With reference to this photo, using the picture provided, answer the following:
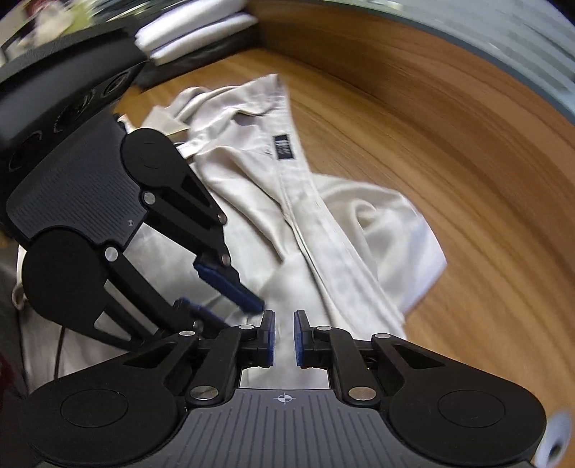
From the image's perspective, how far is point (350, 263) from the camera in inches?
7.19

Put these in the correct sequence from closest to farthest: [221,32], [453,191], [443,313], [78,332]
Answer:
[78,332] → [443,313] → [453,191] → [221,32]

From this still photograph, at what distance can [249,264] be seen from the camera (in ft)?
0.683

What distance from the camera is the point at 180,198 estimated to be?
0.482 feet

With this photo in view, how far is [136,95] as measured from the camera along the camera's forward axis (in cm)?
47.9

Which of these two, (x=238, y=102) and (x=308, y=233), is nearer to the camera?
(x=308, y=233)

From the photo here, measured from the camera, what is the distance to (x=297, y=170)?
9.47 inches

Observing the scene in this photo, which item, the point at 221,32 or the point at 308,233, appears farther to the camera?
the point at 221,32

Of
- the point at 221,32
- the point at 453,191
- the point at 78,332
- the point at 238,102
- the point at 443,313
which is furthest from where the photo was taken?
the point at 221,32

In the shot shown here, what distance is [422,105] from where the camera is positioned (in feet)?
0.868

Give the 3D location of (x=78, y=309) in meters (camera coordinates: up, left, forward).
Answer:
(-0.026, 0.093, 0.089)

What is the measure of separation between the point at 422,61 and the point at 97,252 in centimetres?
34.6

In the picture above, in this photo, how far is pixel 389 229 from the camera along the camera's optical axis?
189 mm

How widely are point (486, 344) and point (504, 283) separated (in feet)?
0.196

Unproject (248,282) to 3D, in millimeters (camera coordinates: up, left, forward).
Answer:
(-24, 32, 199)

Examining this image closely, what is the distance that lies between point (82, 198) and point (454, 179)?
307 mm

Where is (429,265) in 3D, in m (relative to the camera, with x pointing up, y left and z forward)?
(-0.011, -0.104, 0.183)

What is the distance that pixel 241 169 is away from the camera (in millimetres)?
248

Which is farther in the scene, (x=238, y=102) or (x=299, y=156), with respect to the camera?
(x=238, y=102)

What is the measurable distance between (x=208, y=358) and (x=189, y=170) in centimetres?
12.2

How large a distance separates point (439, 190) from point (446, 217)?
0.110ft

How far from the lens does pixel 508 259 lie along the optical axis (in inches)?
7.38

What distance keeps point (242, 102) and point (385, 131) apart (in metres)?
0.188
